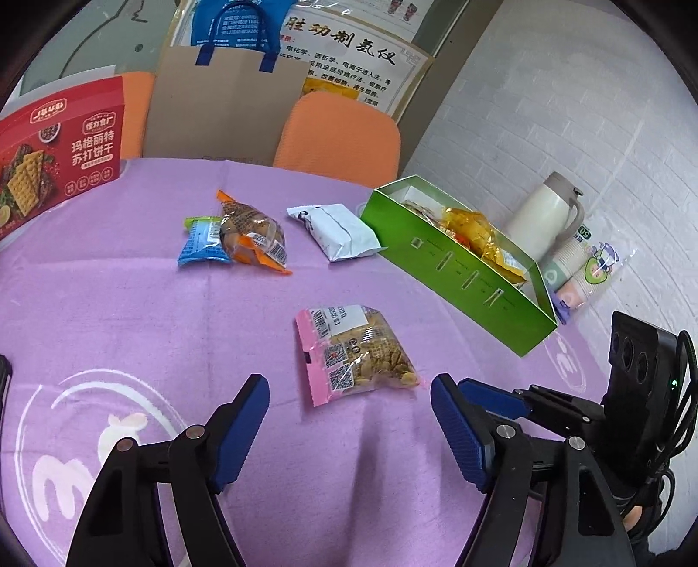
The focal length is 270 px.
Checking the thermos at column 545, row 214 against the green box at column 458, row 271, the one with less depth is the green box.
Going straight from the thermos at column 545, row 214 to the orange snack bag at column 253, row 238 covers 613 mm.
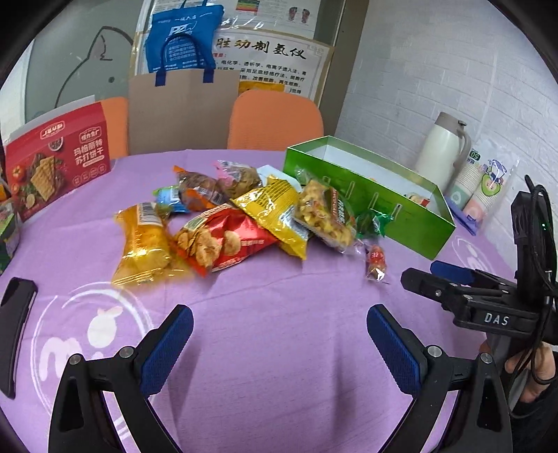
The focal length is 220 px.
Checking the matt purple cloth at column 279, row 366 against the spot at pixel column 419, row 213, the one with less depth is the matt purple cloth at column 279, row 366.
Going straight from the matt purple cloth at column 279, row 366 to the spot at pixel column 241, row 408 covers 43 mm.
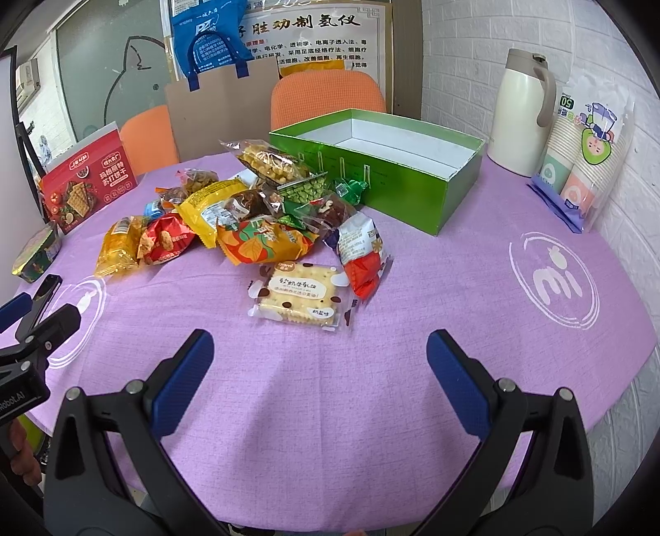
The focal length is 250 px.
Checking the spot at pixel column 476, row 200 against the spot at pixel column 273, row 389, the one with less depth is the spot at pixel column 273, row 389.
Going straight from the spot at pixel column 111, row 264 to the spot at pixel column 476, row 200 covers 481 mm.
